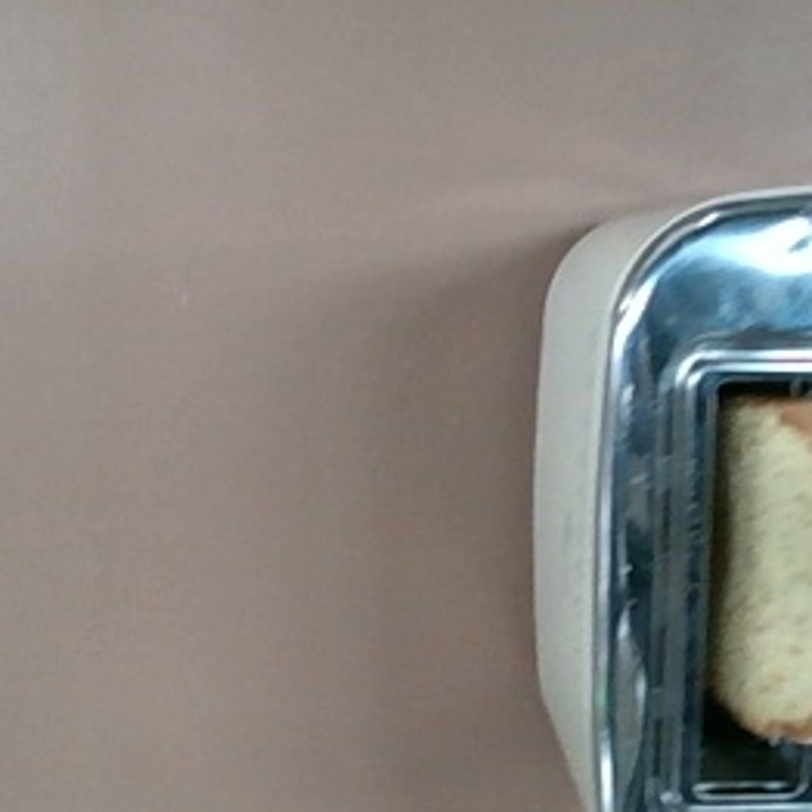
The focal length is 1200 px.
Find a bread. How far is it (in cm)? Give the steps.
Pixel: (807, 565)
Endpoints: (801, 398), (801, 742)
Span in pixels = 742 - 398 = 344 px
True span ≈ 10.5 cm
Distance = focal length · true span / span in pixels = 1200 · 10.5 / 344 = 36.6 cm
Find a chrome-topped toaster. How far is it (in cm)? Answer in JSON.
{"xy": [621, 543], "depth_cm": 38.1}
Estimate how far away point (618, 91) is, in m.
0.531
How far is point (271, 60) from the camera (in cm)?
52.7
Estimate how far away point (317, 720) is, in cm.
58.7
